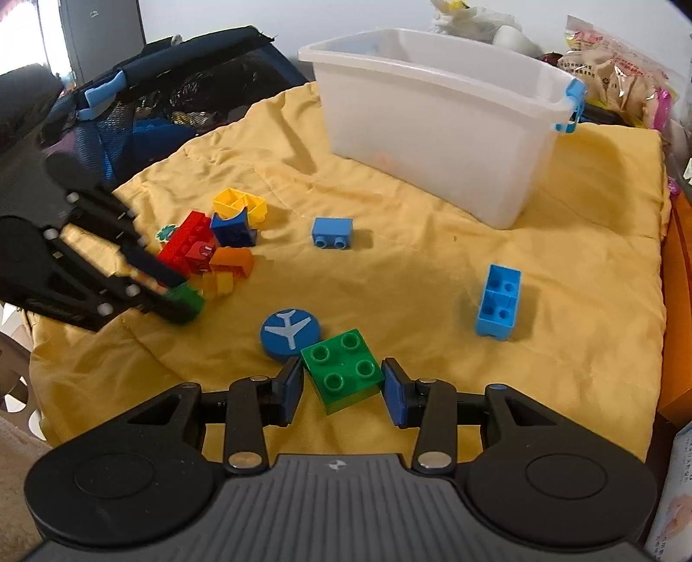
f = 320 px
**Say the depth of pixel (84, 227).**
6.3 in

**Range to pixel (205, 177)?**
12.8 in

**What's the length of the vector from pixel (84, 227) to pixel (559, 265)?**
14.2 in

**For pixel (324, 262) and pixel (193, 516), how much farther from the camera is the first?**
8.1 in

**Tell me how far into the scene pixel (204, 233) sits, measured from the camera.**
9.8 in

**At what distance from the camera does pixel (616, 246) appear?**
9.2 in

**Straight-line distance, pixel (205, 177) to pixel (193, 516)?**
14.0 in

